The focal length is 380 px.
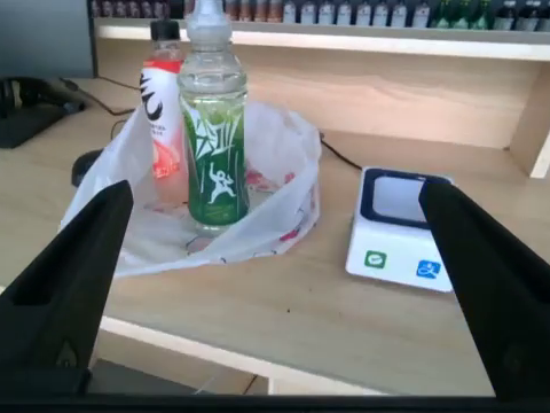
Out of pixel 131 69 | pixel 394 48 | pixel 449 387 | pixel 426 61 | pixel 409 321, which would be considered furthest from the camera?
pixel 131 69

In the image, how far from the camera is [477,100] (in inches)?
25.14

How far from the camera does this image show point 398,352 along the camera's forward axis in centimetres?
32.3

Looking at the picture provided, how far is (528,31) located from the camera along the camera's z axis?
0.588 meters

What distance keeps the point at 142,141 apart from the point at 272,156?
0.182m

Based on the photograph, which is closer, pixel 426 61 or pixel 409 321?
pixel 409 321

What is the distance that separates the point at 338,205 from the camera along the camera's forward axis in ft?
1.620

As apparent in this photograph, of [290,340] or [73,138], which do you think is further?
[73,138]

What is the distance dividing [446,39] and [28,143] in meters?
0.684

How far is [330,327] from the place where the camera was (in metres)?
0.338

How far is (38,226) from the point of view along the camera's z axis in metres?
0.440

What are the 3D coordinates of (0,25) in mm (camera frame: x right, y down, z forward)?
(-458, -302, 596)

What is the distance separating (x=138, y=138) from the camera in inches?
17.75

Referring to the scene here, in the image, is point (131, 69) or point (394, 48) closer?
point (394, 48)

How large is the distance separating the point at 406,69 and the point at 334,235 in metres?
0.361

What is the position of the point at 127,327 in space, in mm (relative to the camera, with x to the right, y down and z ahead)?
(-133, 109, 330)

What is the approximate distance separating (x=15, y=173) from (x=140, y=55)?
13.17 inches

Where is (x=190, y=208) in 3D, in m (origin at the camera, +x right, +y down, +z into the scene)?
(-0.095, 0.002, 0.417)

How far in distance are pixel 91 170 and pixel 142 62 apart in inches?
15.88

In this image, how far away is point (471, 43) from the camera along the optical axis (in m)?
0.512

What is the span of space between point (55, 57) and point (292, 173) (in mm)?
451

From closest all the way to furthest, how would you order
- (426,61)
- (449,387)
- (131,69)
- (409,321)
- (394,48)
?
(449,387), (409,321), (394,48), (426,61), (131,69)

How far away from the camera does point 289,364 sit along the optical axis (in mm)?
307
